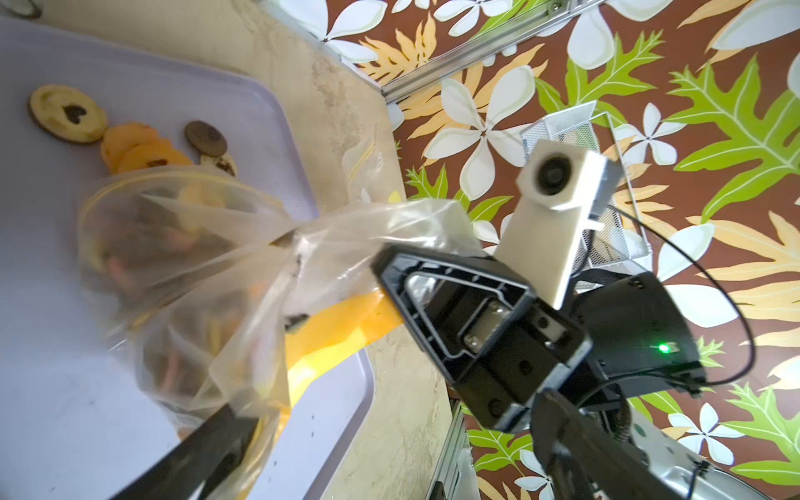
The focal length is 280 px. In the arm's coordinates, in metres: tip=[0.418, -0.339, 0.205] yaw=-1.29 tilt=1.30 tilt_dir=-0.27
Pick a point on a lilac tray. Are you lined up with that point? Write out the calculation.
Lilac tray: at (84, 433)
Going straight down, the gripper lands at: (134, 407)
Error right in the image ≈ -0.018 m
Error up in the image ≈ -0.011 m
Image right, in the arm's axes = (cos(yaw), sin(yaw)) = (cos(-1.29), sin(-1.29)) = (0.277, -0.961)
Image up, in the arm's axes = (-sin(yaw), cos(yaw)) = (0.961, 0.277)
Move = error right × image right + error up × image up = -0.018 × (0.277, -0.961) + (-0.011) × (0.961, 0.277) = (-0.016, 0.014) m
Target = tip + move = (0.418, -0.339) + (-0.016, 0.014) = (0.402, -0.325) m
Distance to move = √((-0.016)² + 0.014²) = 0.021 m
Lined up (within 0.02 m)? 0.021 ≥ 0.02, so no
